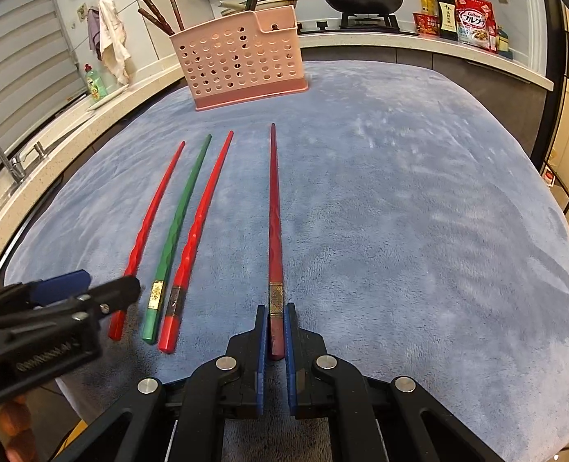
### Could you estimate how far the spot at pixel column 74, row 351 is from the camera?
1. 283mm 2. 177mm 3. 111mm 4. 70mm
4

### Could you estimate how far the spot at pixel column 238, row 152 is from the camera?
1. 238mm 2. 333mm 3. 170mm
1

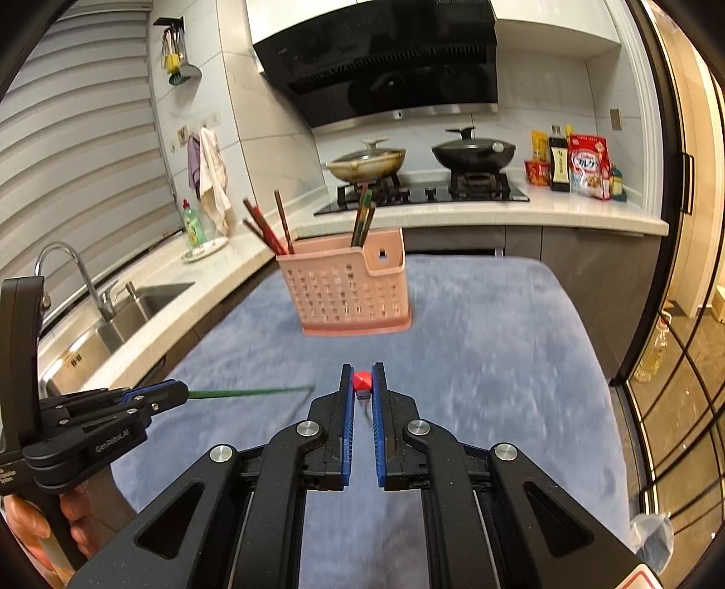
### Could you estimate how far the spot at pixel column 528, row 437 is from the camera?
1. 739mm 2. 348mm 3. 239mm 4. 507mm
3

### Could you estimate how far the spot at pixel column 137, row 195 is from the camera?
1. 1768mm 2. 813mm
2

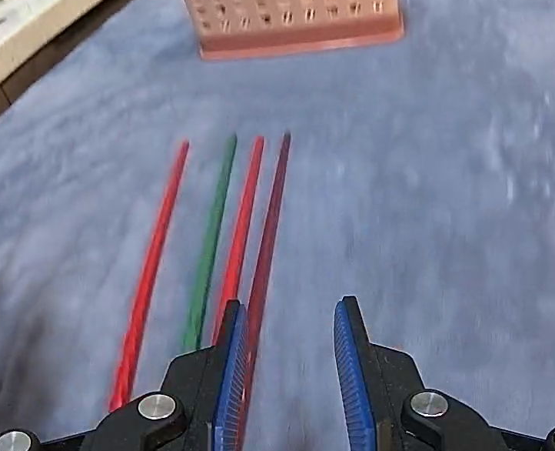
### Could you estimate how far the spot at pixel column 87, row 401 is from the camera?
1. 209mm 2. 455mm
1

### Could you estimate how far the spot at pixel column 21, row 43 is from the camera?
1. 510mm 2. 1081mm 3. 2290mm
1

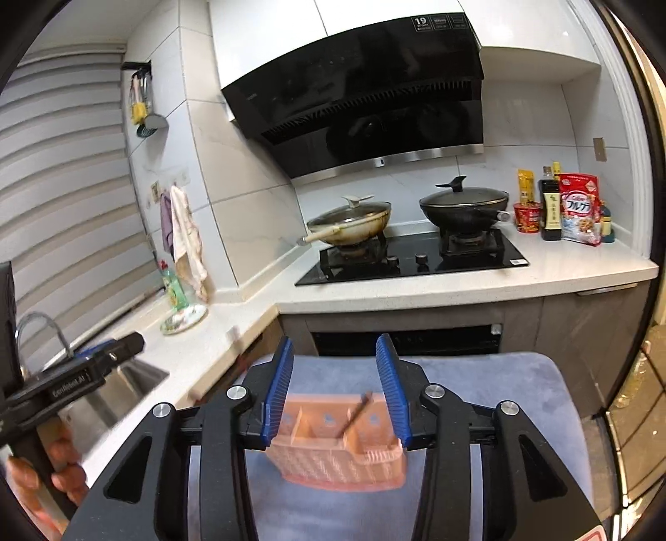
### Could you estimate how far the spot at pixel column 284, row 288 is from the camera?
1. 414mm 2. 887mm 3. 1899mm
2

### Could you estimate how far the spot at pixel column 216, row 353 is from the camera?
1. 584mm 2. 281mm 3. 65mm 4. 135mm
1

